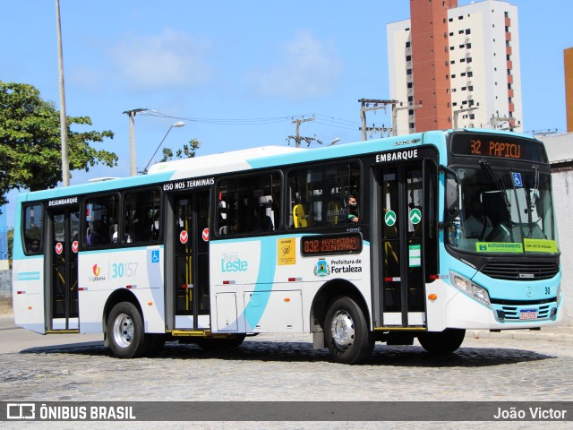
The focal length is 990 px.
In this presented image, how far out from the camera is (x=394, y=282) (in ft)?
45.9

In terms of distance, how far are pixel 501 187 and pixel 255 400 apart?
16.7 feet

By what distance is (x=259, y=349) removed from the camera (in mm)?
19141

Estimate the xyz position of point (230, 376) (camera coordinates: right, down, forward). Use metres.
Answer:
(-0.77, 2.22, 13.64)

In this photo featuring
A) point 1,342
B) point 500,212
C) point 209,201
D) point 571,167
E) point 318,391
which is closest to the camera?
point 318,391

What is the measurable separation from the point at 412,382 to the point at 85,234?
916cm

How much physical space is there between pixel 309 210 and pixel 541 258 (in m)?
3.53

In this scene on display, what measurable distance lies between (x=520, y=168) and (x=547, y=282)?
1669mm

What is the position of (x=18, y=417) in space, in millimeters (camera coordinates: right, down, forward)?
(-2809, 2115, 10391)

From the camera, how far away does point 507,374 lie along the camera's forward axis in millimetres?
12742

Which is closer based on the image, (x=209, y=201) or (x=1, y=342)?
(x=209, y=201)

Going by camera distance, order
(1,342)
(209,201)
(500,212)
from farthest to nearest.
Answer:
(1,342) → (209,201) → (500,212)

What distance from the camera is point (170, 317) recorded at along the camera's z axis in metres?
17.5

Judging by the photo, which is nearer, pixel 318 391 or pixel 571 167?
pixel 318 391

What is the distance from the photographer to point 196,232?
17.2 metres

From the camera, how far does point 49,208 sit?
65.8 ft

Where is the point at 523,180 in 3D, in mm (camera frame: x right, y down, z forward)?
(3393, -494, 14211)

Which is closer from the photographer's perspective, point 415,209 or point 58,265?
point 415,209

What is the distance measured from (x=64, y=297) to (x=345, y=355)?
7.19m

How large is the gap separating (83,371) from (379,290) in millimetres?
4844

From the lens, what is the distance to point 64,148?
34.5 metres

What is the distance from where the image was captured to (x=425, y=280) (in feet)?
44.2

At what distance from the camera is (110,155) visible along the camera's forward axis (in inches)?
1786
